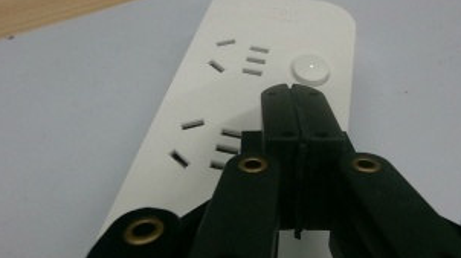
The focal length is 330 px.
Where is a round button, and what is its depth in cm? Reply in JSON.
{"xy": [310, 67], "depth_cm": 12.9}
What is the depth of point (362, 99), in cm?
16.7
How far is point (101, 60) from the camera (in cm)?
17.2
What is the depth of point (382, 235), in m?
0.06
